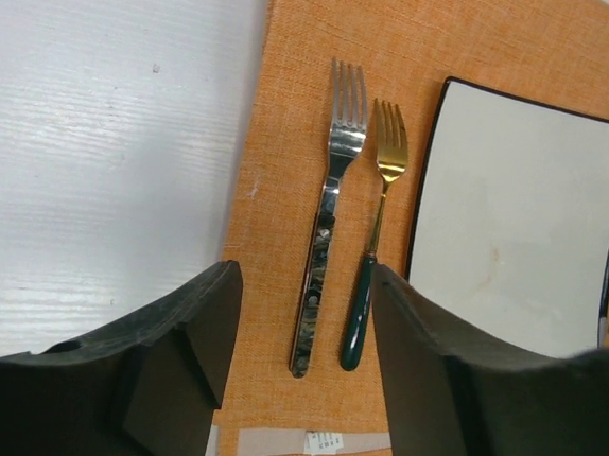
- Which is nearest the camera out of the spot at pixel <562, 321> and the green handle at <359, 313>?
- The green handle at <359, 313>
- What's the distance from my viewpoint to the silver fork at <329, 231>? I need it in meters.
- 0.269 meters
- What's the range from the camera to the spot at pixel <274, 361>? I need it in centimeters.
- 28.7 centimeters
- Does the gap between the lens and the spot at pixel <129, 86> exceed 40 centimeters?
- No
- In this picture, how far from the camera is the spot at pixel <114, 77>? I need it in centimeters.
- 23.3 centimeters
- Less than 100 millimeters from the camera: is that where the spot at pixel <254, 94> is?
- No
